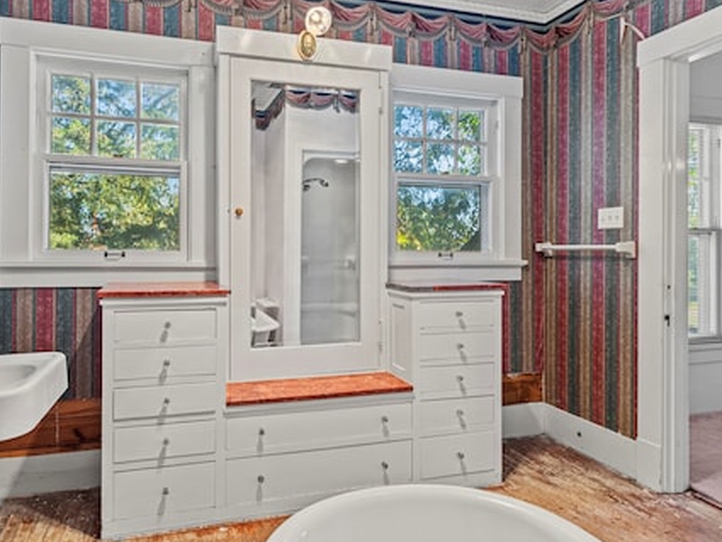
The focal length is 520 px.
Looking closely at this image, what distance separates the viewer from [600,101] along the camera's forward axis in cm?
316

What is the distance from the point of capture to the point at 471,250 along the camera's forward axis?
3.43m

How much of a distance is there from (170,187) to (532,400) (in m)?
2.62

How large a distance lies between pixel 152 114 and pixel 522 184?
91.3 inches

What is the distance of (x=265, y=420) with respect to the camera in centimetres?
239

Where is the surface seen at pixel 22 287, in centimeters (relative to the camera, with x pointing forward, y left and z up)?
(241, 167, -9)

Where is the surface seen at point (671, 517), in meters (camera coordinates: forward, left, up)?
(2.61, -1.39, -1.11)

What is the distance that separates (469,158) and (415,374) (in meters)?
1.47

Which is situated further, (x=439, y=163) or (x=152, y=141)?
(x=439, y=163)

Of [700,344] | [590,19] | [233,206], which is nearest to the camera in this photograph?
[233,206]

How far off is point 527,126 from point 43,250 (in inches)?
117

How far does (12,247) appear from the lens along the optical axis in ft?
7.78

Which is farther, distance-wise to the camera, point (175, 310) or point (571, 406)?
point (571, 406)

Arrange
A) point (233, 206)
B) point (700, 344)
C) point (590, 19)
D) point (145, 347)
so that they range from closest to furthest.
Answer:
point (145, 347), point (233, 206), point (590, 19), point (700, 344)

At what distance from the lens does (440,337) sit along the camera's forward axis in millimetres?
2750

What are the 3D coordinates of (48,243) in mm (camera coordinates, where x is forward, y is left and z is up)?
(2484, 1588, 136)

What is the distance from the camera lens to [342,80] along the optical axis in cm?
280

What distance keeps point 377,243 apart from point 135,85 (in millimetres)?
1555

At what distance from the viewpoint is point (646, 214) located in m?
2.88

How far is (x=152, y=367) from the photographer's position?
2.17 metres

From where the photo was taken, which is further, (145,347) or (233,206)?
(233,206)

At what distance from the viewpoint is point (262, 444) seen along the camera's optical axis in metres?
2.38

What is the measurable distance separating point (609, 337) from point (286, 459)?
6.38 ft
